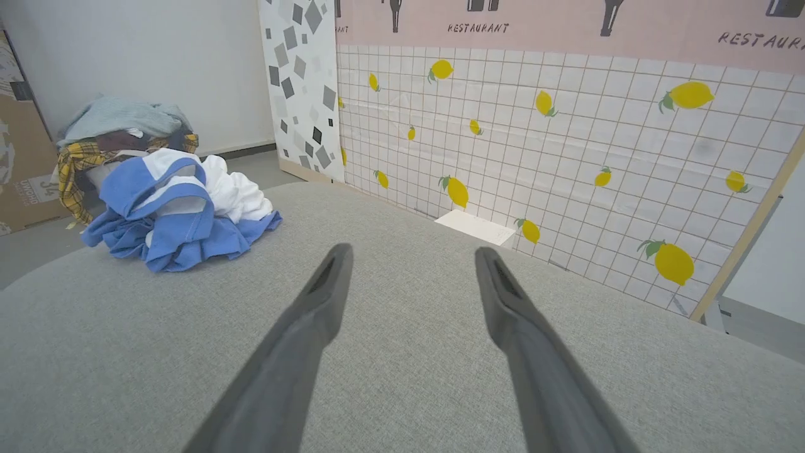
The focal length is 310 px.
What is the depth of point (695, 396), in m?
0.227
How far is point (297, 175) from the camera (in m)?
1.597
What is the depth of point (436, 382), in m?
0.234
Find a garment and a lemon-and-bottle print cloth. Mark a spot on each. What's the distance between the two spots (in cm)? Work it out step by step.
Garment: at (158, 225), depth ≈ 34.3 cm
Lemon-and-bottle print cloth: at (82, 156), depth ≈ 102.1 cm
Gap in the image plane ≈ 86.4 cm
Depth gap = 102.1 - 34.3 = 67.8 cm
Straight-line distance = sqrt(gap in the image plane^2 + depth gap^2) = sqrt(86.4^2 + 67.8^2) = 109.8 cm
